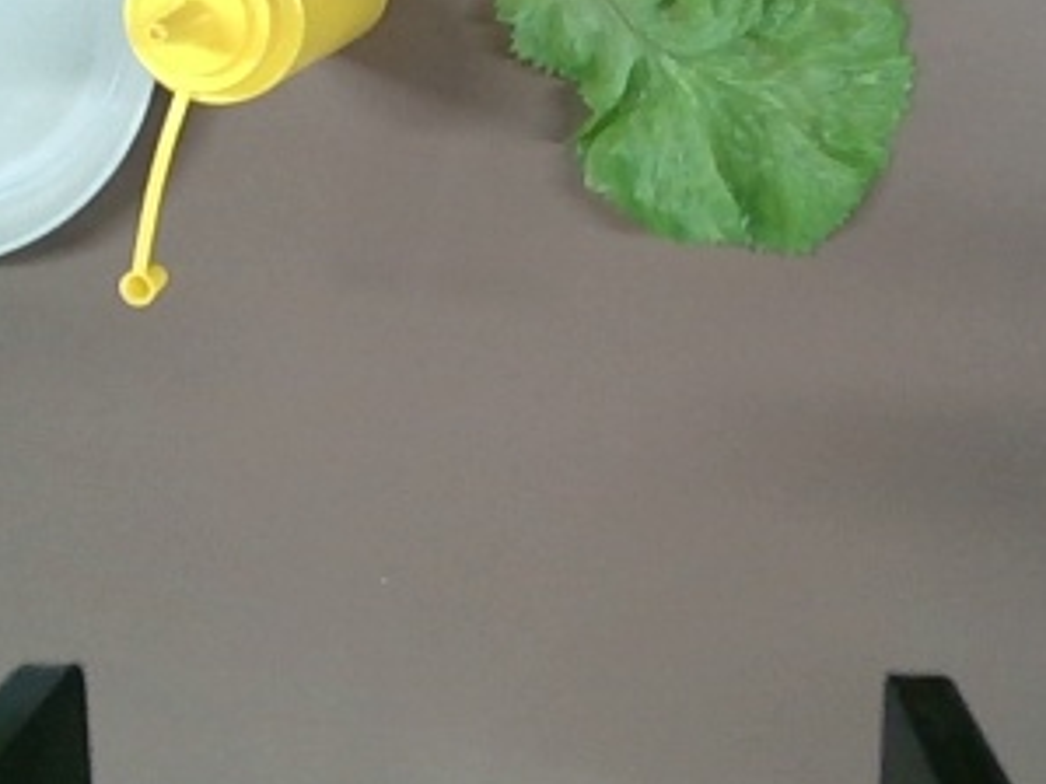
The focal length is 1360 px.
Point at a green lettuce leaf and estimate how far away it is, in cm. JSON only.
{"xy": [743, 82], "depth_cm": 47.9}
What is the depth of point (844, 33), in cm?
47.6
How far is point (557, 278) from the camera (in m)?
0.511
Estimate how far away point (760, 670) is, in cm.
54.6
